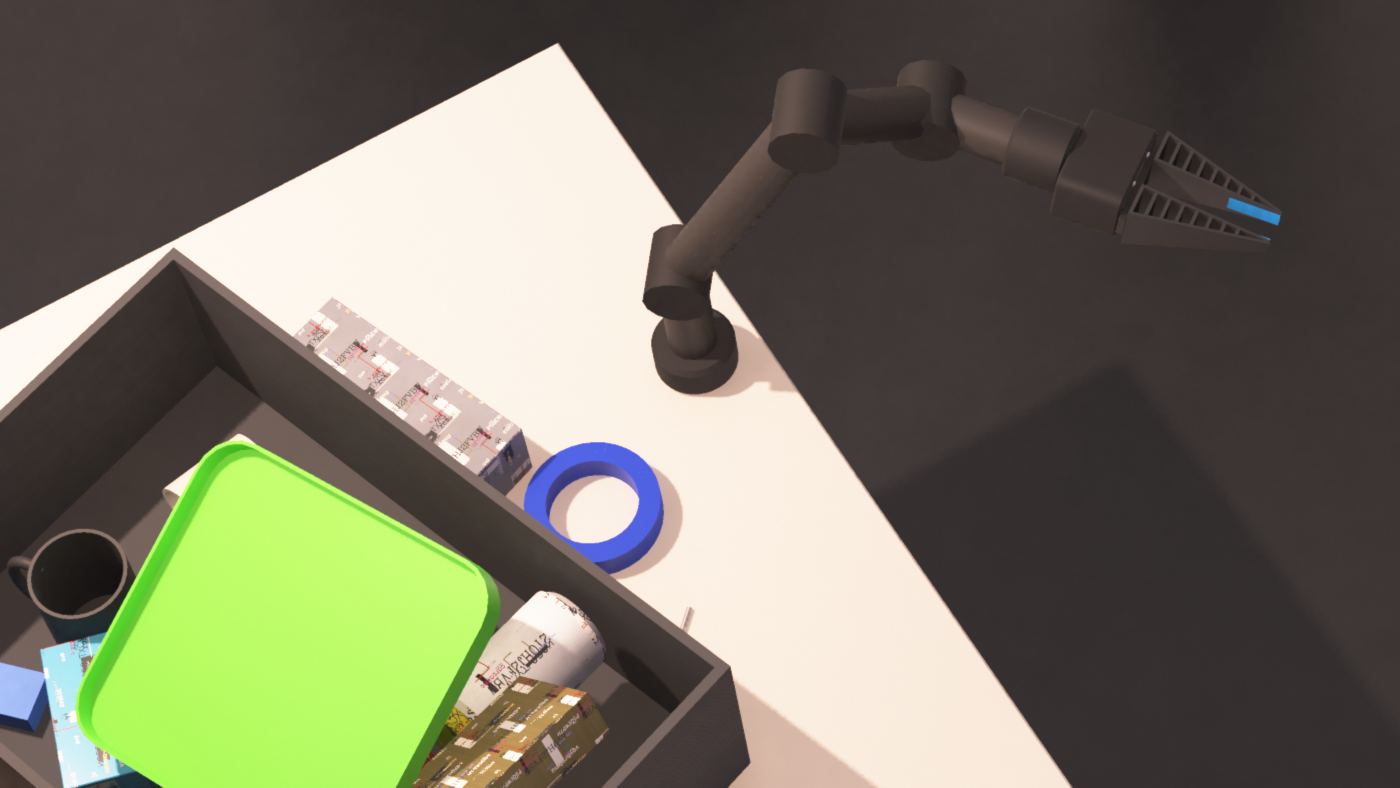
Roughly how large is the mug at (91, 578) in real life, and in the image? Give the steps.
True span ≈ 8.0 cm
Edges: (36, 606), (127, 561)
Apparent span = √((127 - 36)² + (606 - 561)²) = 102 px
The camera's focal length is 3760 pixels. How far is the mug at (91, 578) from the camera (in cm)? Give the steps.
Distance = focal length · true span / apparent span = 3760 · 8.0 / 102 = 294.9 cm
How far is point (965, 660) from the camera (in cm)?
295.7
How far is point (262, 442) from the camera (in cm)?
312.0
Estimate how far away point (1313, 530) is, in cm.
397.2
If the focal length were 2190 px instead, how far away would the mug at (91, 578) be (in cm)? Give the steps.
Distance = focal length · true span / apparent span = 2190 · 8.0 / 102 = 171.8 cm
